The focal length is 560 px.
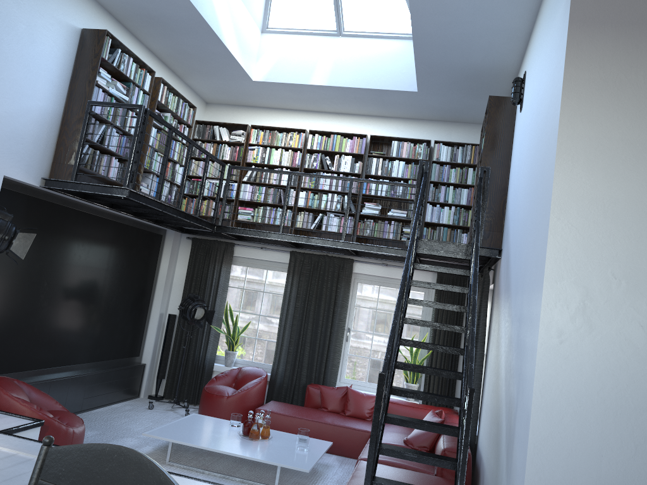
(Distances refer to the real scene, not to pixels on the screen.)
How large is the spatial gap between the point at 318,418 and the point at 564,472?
164 inches

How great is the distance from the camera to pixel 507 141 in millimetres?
5825

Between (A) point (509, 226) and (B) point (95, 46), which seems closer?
(A) point (509, 226)

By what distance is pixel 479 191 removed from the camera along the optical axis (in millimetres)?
5547

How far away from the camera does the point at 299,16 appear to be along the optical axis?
24.3ft

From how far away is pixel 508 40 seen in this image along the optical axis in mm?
5497

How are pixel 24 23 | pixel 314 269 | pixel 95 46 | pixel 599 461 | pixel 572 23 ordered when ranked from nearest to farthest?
pixel 599 461 < pixel 572 23 < pixel 24 23 < pixel 95 46 < pixel 314 269

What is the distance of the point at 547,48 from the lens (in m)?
4.05

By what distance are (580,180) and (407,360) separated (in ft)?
16.1

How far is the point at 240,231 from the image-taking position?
24.3ft

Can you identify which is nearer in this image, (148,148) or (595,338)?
(595,338)

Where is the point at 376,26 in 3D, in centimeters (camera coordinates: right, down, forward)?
(69, -252, 726)

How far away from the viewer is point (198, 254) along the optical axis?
27.3 ft

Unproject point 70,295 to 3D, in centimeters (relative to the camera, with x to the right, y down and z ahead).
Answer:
(-286, 85, 634)

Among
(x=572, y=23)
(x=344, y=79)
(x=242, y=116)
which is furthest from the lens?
(x=242, y=116)

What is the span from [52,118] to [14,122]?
0.49m

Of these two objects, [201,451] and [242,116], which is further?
[242,116]

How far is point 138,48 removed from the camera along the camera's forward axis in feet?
22.5

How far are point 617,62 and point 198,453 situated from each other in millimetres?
5171

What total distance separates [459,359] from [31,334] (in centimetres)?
516

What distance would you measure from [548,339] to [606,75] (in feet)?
5.02

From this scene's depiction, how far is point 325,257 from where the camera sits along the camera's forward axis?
26.1ft

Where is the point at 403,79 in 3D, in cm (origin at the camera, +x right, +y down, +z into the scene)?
(102, -181, 718)
